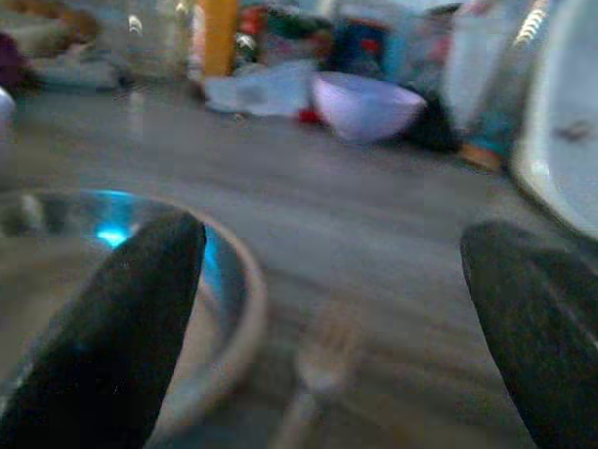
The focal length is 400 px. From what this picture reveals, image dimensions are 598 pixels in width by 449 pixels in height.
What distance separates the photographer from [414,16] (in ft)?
1.74

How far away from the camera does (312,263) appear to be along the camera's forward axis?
0.24 m

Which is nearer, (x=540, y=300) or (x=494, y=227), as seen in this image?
(x=540, y=300)

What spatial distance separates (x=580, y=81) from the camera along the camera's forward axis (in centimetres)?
34.8

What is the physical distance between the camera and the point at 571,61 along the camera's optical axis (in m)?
0.36

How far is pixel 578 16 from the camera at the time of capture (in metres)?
0.35

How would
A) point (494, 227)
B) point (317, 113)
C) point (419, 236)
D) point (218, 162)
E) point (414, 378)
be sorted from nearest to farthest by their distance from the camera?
point (494, 227), point (414, 378), point (419, 236), point (218, 162), point (317, 113)

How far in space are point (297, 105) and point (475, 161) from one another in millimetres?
237

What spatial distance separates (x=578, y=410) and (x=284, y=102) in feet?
1.63

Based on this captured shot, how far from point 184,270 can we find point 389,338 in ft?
0.44

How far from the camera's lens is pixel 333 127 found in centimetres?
49.8

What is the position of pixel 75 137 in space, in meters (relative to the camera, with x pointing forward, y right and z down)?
(0.354, -0.202, -0.079)

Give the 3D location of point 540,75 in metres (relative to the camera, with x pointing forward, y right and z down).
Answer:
(0.362, 0.224, -0.138)

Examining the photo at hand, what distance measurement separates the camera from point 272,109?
1.683 ft

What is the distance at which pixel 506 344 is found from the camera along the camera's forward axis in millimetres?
77

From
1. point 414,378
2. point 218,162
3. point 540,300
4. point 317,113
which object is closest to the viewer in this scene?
point 540,300

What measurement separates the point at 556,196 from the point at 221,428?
1.127ft

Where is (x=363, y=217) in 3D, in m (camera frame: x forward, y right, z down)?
(0.305, 0.050, -0.005)

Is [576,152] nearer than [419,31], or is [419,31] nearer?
[576,152]

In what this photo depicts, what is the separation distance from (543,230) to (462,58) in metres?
0.28

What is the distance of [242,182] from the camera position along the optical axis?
32.7 centimetres

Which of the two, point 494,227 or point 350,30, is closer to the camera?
point 494,227

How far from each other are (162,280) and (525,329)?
0.07m
